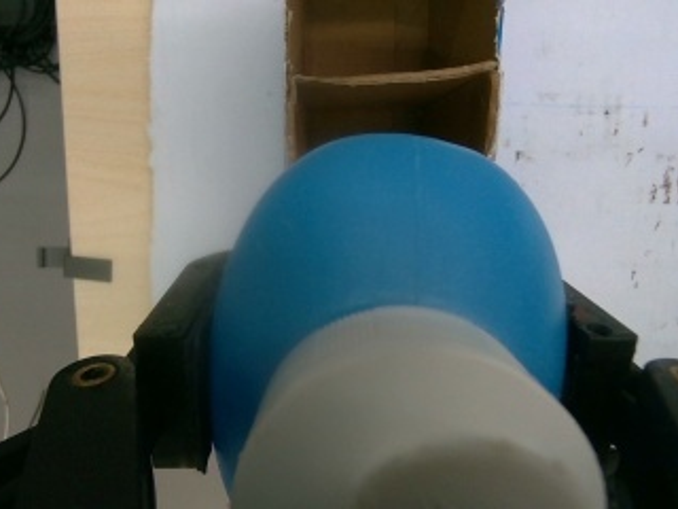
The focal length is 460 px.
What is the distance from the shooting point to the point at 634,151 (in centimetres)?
38.5

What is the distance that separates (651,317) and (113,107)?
0.499 metres

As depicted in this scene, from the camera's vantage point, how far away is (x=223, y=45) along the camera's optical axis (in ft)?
1.210

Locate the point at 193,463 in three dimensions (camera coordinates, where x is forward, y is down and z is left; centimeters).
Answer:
(7.4, 3.4, 2.4)

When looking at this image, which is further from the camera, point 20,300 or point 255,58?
point 20,300

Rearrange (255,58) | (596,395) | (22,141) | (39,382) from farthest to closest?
1. (39,382)
2. (22,141)
3. (255,58)
4. (596,395)

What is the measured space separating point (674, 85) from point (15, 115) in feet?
3.987

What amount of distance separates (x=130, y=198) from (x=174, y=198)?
43 millimetres

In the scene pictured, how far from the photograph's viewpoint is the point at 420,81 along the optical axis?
0.225 m

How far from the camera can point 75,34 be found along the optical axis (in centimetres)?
37.4

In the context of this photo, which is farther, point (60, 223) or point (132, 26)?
point (60, 223)

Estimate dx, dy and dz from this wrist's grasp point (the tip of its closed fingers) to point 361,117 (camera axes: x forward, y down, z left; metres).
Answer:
(0.254, -0.116, -0.013)

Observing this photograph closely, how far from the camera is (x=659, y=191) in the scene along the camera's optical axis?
39.1 centimetres

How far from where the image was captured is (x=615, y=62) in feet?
1.222

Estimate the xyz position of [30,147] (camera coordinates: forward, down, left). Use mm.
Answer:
(1033, -250, 721)

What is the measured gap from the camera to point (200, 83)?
1.228 feet

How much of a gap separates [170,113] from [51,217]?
87.6 centimetres

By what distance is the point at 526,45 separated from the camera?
14.54 inches

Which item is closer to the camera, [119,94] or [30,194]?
[119,94]

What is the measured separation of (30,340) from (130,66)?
40.53 inches

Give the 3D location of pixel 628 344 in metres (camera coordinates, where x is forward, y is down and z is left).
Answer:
(0.075, 0.014, -0.046)

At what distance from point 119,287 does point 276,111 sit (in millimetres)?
215

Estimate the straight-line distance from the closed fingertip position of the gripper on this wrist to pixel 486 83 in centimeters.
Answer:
15.6

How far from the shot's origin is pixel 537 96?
376 mm

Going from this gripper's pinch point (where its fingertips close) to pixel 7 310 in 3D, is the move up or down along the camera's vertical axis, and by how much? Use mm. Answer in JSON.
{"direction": "down", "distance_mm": 133}

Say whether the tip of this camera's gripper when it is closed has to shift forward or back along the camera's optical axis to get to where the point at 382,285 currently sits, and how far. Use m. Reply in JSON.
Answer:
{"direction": "back", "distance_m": 0.045}

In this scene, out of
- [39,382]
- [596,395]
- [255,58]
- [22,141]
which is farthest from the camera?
[39,382]
